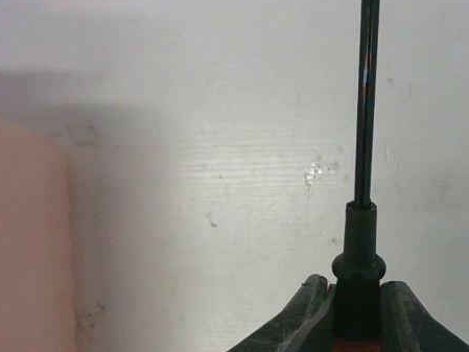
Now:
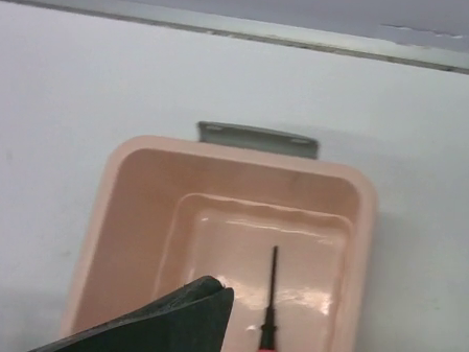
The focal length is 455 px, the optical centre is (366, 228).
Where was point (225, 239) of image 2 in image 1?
out of view
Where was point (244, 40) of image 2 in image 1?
out of view
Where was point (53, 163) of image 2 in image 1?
out of view
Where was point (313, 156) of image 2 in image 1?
out of view
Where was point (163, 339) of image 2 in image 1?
on the gripper
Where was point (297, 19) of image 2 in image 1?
out of view
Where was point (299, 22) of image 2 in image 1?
out of view
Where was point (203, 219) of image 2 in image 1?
out of view
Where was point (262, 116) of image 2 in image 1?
out of view
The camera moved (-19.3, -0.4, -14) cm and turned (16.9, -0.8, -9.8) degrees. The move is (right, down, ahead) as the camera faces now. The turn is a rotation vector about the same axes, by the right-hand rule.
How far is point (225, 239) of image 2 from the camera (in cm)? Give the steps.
Same point in image 1: out of view, so can't triangulate
Estimated depth ≈ 48.0 cm
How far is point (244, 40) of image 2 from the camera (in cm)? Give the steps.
Same point in image 1: out of view, so can't triangulate
Estimated depth ≈ 53.5 cm
